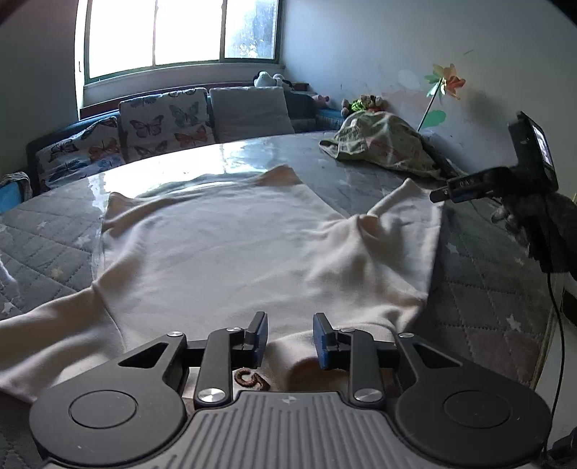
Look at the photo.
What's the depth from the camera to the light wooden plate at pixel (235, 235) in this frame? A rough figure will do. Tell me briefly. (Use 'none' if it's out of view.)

none

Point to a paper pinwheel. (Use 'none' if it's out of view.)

(447, 79)

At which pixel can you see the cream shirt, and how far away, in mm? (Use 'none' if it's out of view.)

(224, 245), 266 mm

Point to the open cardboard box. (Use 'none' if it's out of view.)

none

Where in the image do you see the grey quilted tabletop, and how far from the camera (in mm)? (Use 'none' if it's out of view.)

(483, 288), 235 mm

